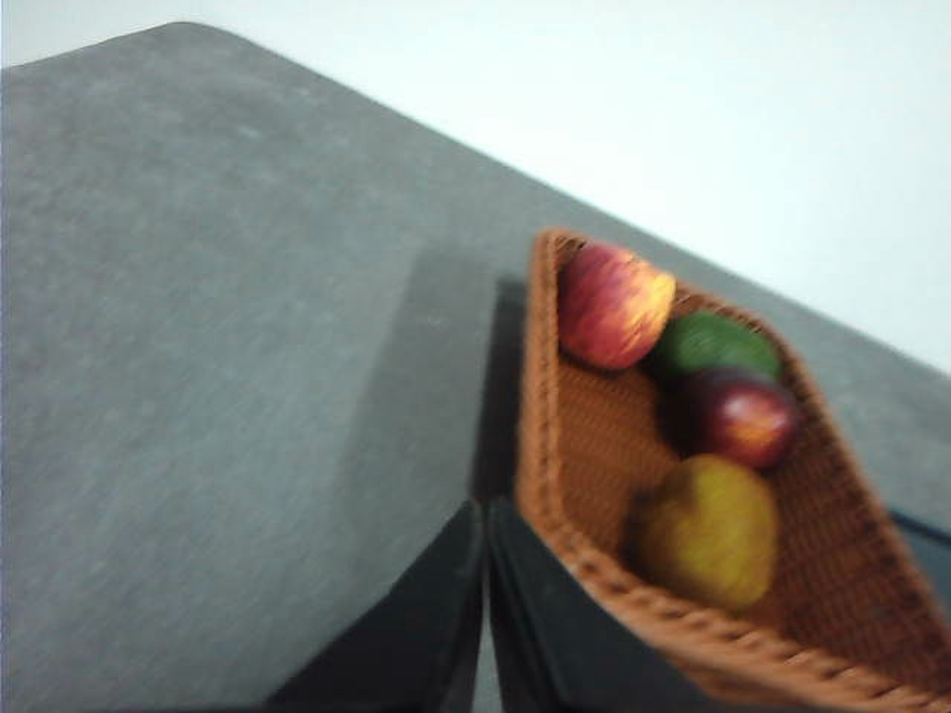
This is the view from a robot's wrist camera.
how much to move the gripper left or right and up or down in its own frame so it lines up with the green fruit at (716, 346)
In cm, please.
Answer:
right 13.9 cm, down 6.8 cm
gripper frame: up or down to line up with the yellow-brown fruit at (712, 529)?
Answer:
down
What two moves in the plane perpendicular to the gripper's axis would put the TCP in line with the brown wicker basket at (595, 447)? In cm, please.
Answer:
right 5.7 cm, down 10.0 cm
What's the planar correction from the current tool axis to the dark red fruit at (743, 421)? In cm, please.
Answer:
right 13.5 cm, down 8.6 cm
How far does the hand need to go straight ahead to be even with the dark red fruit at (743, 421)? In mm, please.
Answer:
about 219 mm
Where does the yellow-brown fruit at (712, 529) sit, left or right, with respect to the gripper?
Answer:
right
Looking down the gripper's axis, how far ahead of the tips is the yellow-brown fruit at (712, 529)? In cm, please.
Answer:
about 12.6 cm
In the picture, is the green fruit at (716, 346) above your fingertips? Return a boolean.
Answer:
true
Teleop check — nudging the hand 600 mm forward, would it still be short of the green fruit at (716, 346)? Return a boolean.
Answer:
false
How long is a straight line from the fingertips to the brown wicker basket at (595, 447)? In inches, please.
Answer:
about 9.6 in
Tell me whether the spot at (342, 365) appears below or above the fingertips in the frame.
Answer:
above
